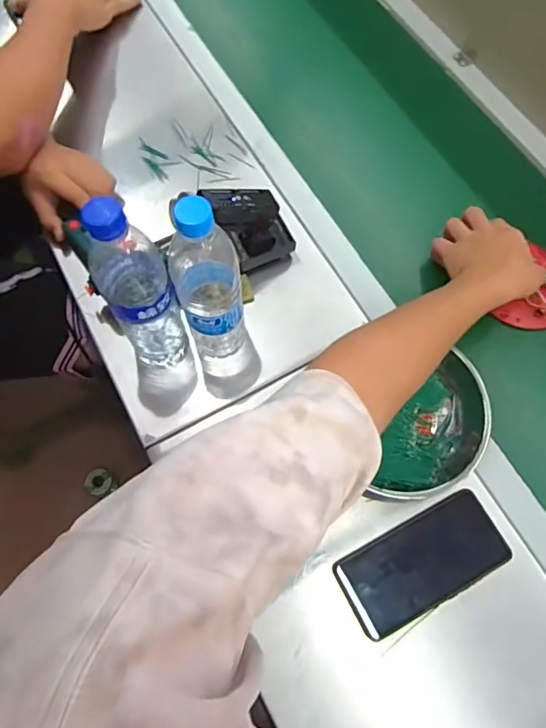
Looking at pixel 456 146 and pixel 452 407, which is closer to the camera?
pixel 452 407

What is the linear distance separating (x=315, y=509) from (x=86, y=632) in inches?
5.80

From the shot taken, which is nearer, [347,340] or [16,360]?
[347,340]

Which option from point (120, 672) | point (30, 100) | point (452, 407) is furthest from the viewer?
point (30, 100)

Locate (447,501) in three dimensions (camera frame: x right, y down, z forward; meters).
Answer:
(0.179, 0.141, 0.514)

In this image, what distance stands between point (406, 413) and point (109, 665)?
0.430m

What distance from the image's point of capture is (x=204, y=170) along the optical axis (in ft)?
2.255

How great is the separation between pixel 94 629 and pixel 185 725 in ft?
0.147

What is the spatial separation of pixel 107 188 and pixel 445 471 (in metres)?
0.533

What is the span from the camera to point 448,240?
1.979ft

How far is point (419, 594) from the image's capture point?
1.573 feet

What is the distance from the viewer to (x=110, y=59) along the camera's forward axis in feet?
2.633

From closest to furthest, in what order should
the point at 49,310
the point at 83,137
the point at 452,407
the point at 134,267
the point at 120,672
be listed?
the point at 120,672 → the point at 134,267 → the point at 452,407 → the point at 83,137 → the point at 49,310

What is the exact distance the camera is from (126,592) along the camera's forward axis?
191 mm

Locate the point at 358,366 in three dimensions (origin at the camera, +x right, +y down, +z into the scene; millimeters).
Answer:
(72, 2, 423)

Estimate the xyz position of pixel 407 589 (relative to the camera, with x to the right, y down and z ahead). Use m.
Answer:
(0.129, 0.216, 0.480)

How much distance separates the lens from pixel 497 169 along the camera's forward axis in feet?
3.301

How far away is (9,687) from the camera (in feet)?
0.533

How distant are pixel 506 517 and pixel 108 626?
467 mm

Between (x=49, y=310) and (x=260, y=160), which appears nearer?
(x=260, y=160)

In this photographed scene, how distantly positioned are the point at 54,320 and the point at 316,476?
2.236 ft

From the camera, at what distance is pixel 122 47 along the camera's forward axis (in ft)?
2.662

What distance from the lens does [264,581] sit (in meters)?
0.262
